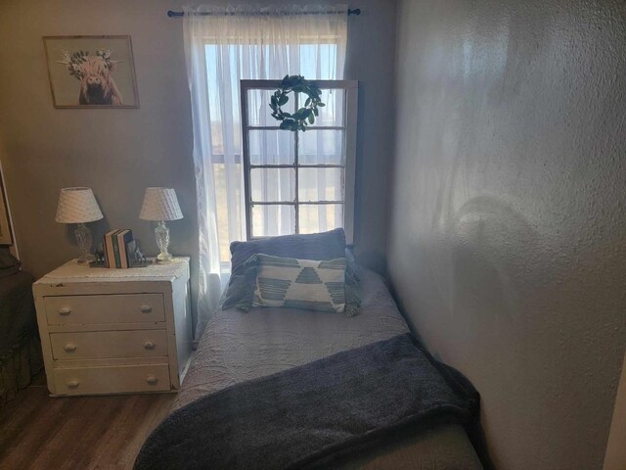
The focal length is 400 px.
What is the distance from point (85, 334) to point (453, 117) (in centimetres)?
221

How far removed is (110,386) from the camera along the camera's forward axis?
2342 millimetres

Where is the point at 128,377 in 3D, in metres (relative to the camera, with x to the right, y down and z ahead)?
(-1.07, 0.83, 2.34)

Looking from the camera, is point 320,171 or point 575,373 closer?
point 575,373

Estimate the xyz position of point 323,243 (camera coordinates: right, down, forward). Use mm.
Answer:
(61, 49, 2377)

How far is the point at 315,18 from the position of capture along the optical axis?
7.81 ft

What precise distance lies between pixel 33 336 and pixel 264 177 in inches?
69.2

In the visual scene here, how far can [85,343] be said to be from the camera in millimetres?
2297

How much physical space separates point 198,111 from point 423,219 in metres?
1.54

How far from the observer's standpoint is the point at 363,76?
2500mm

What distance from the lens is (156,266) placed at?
8.07ft

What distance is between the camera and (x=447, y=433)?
3.91 ft

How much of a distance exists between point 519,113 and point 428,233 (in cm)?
83

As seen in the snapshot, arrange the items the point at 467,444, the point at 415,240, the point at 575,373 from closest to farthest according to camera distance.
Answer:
the point at 575,373 < the point at 467,444 < the point at 415,240

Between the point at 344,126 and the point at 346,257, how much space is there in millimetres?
821

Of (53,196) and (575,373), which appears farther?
(53,196)

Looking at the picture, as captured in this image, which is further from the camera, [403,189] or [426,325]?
[403,189]

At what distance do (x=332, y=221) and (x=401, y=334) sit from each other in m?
1.11

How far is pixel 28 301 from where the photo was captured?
8.06ft

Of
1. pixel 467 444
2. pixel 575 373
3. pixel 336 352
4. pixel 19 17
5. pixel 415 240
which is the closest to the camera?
pixel 575 373

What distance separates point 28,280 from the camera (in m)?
2.52

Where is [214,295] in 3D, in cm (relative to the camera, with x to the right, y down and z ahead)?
(-67, 41, 275)

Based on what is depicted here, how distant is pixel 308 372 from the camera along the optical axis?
1482mm
